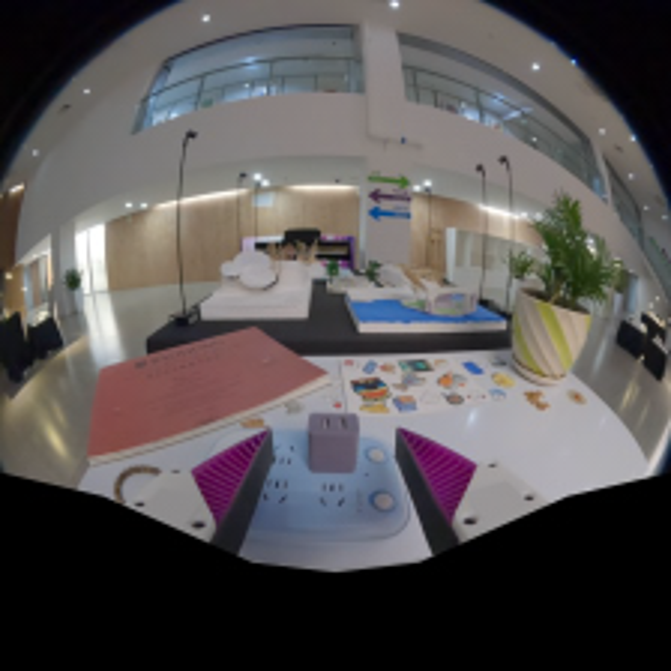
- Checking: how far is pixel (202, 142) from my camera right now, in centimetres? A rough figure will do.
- 254 centimetres
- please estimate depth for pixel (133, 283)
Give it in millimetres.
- 5008 millimetres
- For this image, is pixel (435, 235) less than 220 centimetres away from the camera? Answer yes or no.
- no
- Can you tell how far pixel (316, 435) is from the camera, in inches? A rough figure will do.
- 7 inches
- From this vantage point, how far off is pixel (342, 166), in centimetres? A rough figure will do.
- 339 centimetres
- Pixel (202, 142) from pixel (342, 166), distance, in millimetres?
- 2178 millimetres
